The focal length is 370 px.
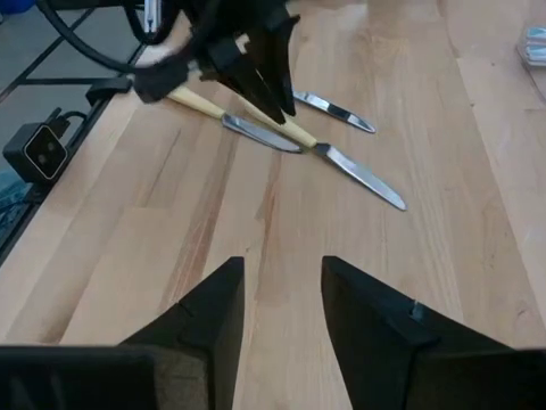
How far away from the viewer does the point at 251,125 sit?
391 millimetres

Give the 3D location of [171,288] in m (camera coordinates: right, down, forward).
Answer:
(-0.078, 0.064, 0.276)

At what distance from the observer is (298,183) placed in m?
0.34

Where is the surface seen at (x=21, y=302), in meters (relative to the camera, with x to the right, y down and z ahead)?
(-0.200, 0.077, 0.275)

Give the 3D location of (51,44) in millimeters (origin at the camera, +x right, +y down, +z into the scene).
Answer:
(-1547, -1119, 2441)

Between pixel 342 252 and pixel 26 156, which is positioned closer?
pixel 342 252

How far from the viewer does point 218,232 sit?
307 mm

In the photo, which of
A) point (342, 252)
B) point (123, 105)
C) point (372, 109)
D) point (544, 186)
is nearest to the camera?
point (342, 252)

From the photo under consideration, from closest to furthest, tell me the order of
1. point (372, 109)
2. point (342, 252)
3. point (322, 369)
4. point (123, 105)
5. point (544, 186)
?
1. point (322, 369)
2. point (342, 252)
3. point (544, 186)
4. point (372, 109)
5. point (123, 105)

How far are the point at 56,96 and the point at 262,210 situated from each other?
2188mm

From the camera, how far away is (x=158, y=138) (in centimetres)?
39.2

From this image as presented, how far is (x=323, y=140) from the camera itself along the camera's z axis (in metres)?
0.37

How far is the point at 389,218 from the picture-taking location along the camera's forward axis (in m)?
0.30

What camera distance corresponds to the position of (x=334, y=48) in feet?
1.58

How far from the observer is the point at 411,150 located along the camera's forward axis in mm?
351

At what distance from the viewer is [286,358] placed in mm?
239

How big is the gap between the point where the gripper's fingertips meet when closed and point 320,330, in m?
0.16

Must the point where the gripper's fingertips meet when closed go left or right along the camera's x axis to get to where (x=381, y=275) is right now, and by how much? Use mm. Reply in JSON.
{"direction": "right", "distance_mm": 76}

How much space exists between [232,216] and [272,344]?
0.12m

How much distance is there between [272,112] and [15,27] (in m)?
3.36

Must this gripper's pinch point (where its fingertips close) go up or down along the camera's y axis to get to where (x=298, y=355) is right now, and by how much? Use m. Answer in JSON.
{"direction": "down", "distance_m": 0.079}

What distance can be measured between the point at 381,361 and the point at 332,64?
439mm

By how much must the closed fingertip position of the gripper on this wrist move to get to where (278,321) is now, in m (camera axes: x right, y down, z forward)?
(0.001, 0.062, 0.145)

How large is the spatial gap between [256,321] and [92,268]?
14.5cm

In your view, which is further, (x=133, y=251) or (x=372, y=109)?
(x=372, y=109)

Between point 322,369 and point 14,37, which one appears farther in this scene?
point 14,37

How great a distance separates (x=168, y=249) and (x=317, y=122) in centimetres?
20.2
